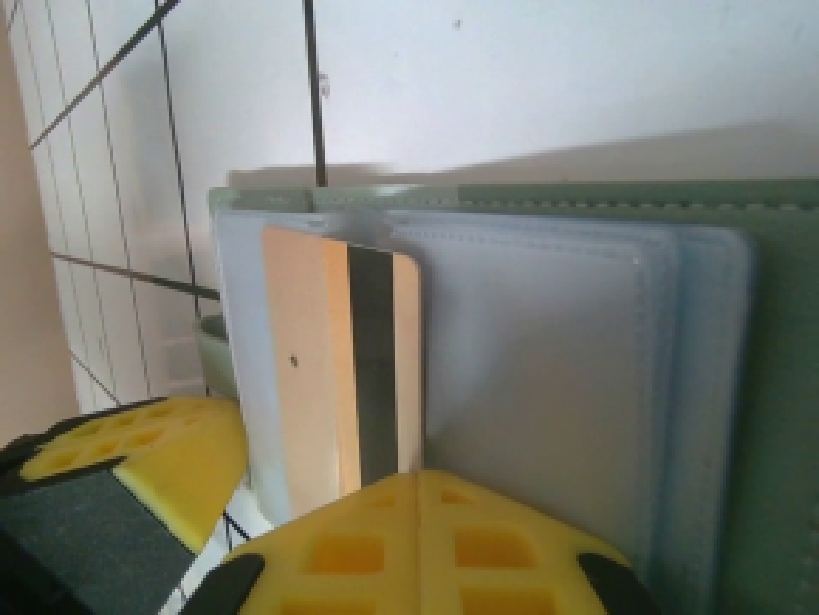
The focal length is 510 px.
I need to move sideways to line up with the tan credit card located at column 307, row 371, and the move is 1.0 inches to the left.
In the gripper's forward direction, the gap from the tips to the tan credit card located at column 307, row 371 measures 1.1 inches.
